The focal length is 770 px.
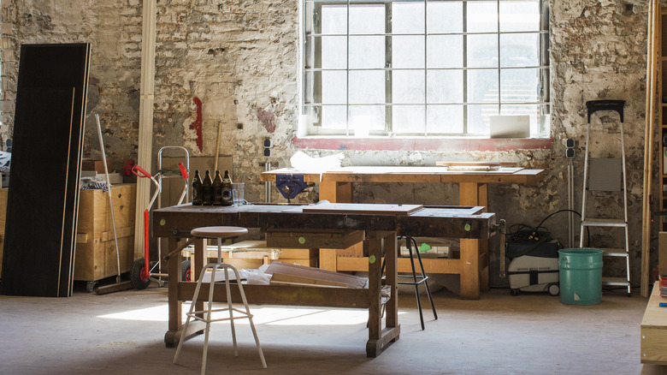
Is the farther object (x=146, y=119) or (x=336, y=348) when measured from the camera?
(x=146, y=119)

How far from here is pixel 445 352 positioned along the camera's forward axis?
14.8 ft

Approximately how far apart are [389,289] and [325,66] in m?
3.05

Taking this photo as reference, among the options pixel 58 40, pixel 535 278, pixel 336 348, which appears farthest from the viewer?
pixel 58 40

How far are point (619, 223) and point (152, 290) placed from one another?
3.93 metres

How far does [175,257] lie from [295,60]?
2.85 meters

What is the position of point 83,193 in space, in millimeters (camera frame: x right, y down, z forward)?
(-2128, 55, 6566)

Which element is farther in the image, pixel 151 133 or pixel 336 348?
pixel 151 133

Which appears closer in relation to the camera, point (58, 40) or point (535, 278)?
point (535, 278)

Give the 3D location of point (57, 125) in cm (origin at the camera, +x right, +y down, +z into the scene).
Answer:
(-232, -52, 649)

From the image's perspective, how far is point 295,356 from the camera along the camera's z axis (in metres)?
4.46

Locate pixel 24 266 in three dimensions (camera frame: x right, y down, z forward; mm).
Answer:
(-2552, 653, 6371)

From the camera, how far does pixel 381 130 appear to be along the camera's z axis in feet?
23.4

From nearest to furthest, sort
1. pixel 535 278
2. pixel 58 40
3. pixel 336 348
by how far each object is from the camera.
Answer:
pixel 336 348
pixel 535 278
pixel 58 40

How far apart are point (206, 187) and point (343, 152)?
7.43 feet

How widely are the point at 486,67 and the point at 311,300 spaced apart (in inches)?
128

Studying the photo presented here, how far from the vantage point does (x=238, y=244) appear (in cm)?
666

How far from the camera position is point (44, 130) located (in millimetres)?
6496

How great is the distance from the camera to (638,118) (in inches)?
252

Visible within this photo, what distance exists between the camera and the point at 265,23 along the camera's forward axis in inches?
279

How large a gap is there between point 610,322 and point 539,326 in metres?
0.53

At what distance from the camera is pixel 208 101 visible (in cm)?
718

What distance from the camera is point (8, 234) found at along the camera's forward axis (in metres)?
6.40
